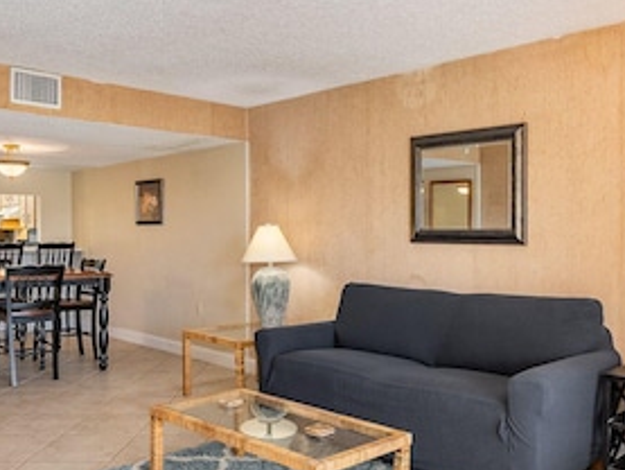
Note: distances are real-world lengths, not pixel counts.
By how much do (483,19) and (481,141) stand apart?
844 millimetres

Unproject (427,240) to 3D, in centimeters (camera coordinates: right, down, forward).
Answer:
(77, 4, 435)

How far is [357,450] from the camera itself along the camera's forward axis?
8.24ft

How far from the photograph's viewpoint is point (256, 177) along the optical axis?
5.73m

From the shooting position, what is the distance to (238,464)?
3363 millimetres

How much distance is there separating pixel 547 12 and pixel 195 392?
3547 mm

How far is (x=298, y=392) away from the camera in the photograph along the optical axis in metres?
3.81

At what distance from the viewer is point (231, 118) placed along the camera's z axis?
5708 mm

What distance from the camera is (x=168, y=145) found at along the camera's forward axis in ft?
20.0

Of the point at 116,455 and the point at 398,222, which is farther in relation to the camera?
the point at 398,222

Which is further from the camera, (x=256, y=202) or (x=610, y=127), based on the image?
(x=256, y=202)

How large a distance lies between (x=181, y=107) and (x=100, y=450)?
2.82 m

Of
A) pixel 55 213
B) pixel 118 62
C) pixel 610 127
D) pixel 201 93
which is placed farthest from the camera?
pixel 55 213

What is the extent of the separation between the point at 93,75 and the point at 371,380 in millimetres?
2942

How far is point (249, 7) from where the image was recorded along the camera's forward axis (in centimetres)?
328

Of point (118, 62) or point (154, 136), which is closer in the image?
point (118, 62)

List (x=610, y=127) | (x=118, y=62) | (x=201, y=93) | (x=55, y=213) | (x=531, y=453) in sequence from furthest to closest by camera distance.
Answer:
1. (x=55, y=213)
2. (x=201, y=93)
3. (x=118, y=62)
4. (x=610, y=127)
5. (x=531, y=453)

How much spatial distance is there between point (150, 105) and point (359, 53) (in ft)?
6.26

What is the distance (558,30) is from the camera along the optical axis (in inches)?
141

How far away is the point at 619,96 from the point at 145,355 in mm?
4915

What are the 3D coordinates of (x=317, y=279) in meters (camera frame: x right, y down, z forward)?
(0.04, 0.35, 5.16)

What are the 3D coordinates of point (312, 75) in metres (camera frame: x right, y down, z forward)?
(0.00, -1.11, 4.61)

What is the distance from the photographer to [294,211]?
17.5ft
